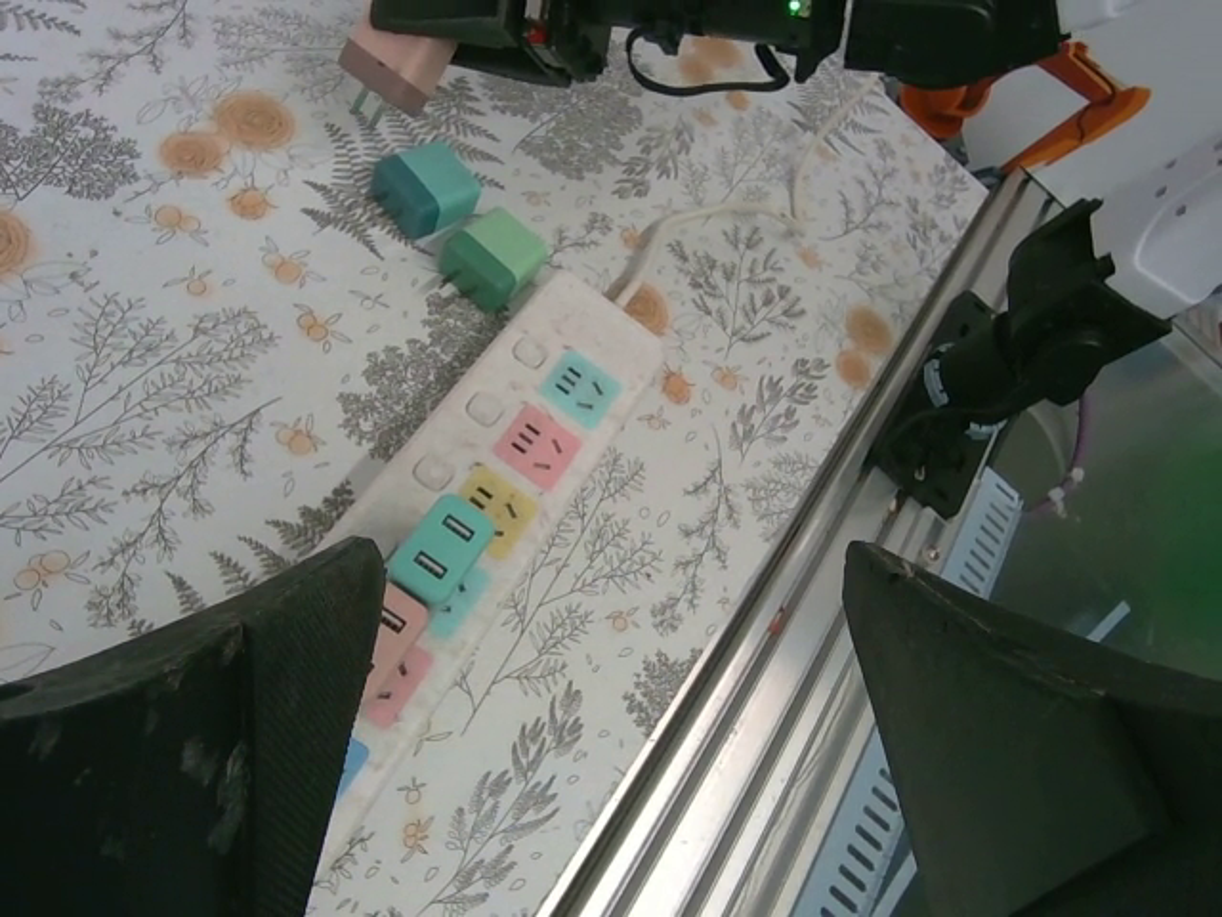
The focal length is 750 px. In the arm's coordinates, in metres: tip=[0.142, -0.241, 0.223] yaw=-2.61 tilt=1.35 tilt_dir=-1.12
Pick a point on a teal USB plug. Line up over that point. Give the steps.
Teal USB plug: at (443, 549)
Spot straight below the gripper: (449, 695)
Offset right in the image ≈ -0.016 m
Offset up in the image ≈ 0.044 m
Image right, in the arm's axes = (cos(yaw), sin(yaw)) = (cos(-2.61), sin(-2.61)) = (-0.862, -0.507)
Image up, in the arm's axes = (-sin(yaw), cos(yaw)) = (0.507, -0.862)
Move = offset right × image right + offset up × image up = -0.016 × (-0.862, -0.507) + 0.044 × (0.507, -0.862) = (0.036, -0.030) m
New position = tip + move = (0.142, -0.241) + (0.036, -0.030) = (0.178, -0.271) m
Length of the move = √(0.036² + (-0.030)²) = 0.047 m
Lined up to begin with (within 0.02 m)? 0.047 ≥ 0.02, so no
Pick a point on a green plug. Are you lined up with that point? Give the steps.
Green plug: at (495, 258)
Spot straight below the gripper: (449, 695)
Offset right in the image ≈ 0.000 m
Offset up in the image ≈ 0.224 m
Image right, in the arm's axes = (cos(yaw), sin(yaw)) = (cos(-2.61), sin(-2.61)) = (-0.862, -0.507)
Image up, in the arm's axes = (-sin(yaw), cos(yaw)) = (0.507, -0.862)
Move = offset right × image right + offset up × image up = 0.000 × (-0.862, -0.507) + 0.224 × (0.507, -0.862) = (0.114, -0.193) m
New position = tip + move = (0.142, -0.241) + (0.114, -0.193) = (0.256, -0.434) m
Length of the move = √(0.114² + (-0.193)²) = 0.224 m
Lined up (within 0.02 m)? 0.224 ≥ 0.02, so no
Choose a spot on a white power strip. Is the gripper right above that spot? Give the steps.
White power strip: at (516, 442)
Spot straight below the gripper: (449, 695)
Offset right in the image ≈ 0.019 m
Offset up in the image ≈ 0.117 m
Image right, in the arm's axes = (cos(yaw), sin(yaw)) = (cos(-2.61), sin(-2.61)) = (-0.862, -0.507)
Image up, in the arm's axes = (-sin(yaw), cos(yaw)) = (0.507, -0.862)
Move = offset right × image right + offset up × image up = 0.019 × (-0.862, -0.507) + 0.117 × (0.507, -0.862) = (0.043, -0.110) m
New position = tip + move = (0.142, -0.241) + (0.043, -0.110) = (0.185, -0.351) m
Length of the move = √(0.043² + (-0.110)²) = 0.118 m
Lined up (within 0.02 m)? 0.118 ≥ 0.02, so no
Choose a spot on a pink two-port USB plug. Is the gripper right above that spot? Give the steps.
Pink two-port USB plug: at (396, 69)
Spot straight below the gripper: (449, 695)
Offset right in the image ≈ -0.066 m
Offset up in the image ≈ 0.284 m
Image right, in the arm's axes = (cos(yaw), sin(yaw)) = (cos(-2.61), sin(-2.61)) = (-0.862, -0.507)
Image up, in the arm's axes = (-sin(yaw), cos(yaw)) = (0.507, -0.862)
Move = offset right × image right + offset up × image up = -0.066 × (-0.862, -0.507) + 0.284 × (0.507, -0.862) = (0.201, -0.211) m
New position = tip + move = (0.142, -0.241) + (0.201, -0.211) = (0.343, -0.452) m
Length of the move = √(0.201² + (-0.211)²) = 0.291 m
Lined up (within 0.02 m)? 0.291 ≥ 0.02, so no
